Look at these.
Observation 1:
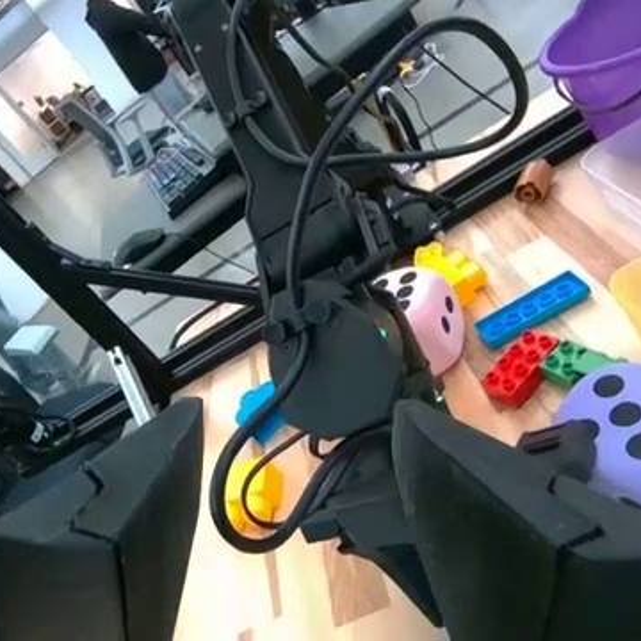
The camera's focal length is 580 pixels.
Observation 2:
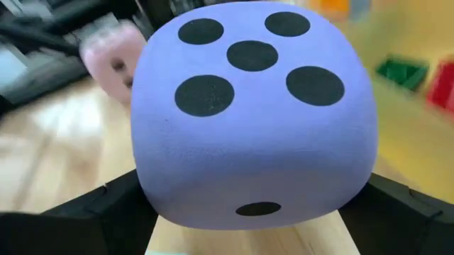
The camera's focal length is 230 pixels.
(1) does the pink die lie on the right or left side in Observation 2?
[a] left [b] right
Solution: a
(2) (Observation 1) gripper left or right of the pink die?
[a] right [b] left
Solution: b
